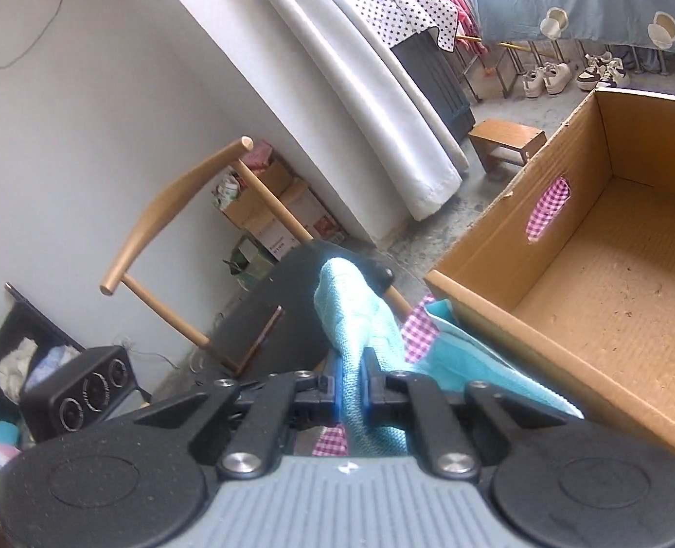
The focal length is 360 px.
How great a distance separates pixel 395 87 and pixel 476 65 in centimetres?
107.7

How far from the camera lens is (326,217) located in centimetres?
161.4

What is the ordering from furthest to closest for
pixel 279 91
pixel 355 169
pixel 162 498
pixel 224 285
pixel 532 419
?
1. pixel 224 285
2. pixel 355 169
3. pixel 279 91
4. pixel 532 419
5. pixel 162 498

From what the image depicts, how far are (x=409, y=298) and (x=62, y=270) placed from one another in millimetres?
1561

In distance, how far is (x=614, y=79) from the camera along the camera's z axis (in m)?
0.989

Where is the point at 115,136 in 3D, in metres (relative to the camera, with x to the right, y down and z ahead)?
(-0.998, -0.615, 1.328)

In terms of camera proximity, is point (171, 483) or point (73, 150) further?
point (73, 150)

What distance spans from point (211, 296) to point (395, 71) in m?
1.356

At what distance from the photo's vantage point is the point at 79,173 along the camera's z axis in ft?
4.251

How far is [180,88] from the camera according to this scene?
1369mm

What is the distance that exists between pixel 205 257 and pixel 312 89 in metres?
0.969

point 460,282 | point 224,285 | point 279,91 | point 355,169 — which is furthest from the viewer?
point 224,285

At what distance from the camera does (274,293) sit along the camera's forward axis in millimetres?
786

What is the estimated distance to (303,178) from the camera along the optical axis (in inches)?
59.51

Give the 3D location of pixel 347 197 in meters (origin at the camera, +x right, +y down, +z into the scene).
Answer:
(0.037, -0.292, 1.375)

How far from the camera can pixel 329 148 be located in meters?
1.271

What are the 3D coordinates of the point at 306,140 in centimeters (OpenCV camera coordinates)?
(-11.3, -47.7, 123.5)

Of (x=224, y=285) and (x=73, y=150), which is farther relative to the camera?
(x=224, y=285)

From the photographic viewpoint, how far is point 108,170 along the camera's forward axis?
4.467 feet

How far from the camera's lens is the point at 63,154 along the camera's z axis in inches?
48.20

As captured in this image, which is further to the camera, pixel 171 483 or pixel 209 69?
pixel 209 69

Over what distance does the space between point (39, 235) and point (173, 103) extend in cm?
88.1

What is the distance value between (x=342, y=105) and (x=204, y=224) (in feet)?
2.843
